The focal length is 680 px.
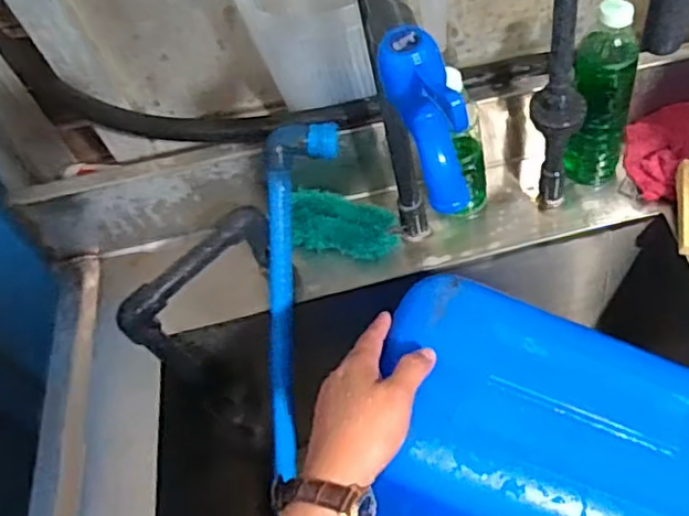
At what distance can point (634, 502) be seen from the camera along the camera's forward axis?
465mm

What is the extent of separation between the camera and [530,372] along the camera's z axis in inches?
20.15

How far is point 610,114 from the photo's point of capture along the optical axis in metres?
0.637

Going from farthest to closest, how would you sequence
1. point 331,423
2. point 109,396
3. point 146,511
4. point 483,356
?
point 109,396 → point 146,511 → point 483,356 → point 331,423

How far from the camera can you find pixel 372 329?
52.3 centimetres

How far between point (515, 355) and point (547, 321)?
0.143 feet

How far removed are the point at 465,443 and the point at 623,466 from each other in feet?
0.387

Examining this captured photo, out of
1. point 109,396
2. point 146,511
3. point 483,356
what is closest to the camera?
point 483,356

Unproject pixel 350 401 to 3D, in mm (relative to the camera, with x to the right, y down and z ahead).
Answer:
(8, 90, 450)

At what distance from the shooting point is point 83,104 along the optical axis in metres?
0.724

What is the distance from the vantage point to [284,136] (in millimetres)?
664

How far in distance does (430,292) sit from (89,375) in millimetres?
357

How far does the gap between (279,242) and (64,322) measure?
23.1 cm

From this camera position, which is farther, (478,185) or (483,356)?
(478,185)

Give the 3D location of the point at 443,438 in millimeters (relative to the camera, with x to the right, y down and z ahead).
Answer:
(72, 125, 482)

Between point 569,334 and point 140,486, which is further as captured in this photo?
point 140,486

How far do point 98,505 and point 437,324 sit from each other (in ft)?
1.090

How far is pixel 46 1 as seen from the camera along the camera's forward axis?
707 millimetres

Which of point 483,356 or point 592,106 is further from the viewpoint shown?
point 592,106

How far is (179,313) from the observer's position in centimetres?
94.7

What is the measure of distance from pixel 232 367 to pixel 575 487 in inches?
18.55

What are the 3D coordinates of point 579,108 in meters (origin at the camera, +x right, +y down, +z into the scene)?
(0.211, -0.134, 0.578)

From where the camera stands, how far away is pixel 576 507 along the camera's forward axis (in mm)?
466
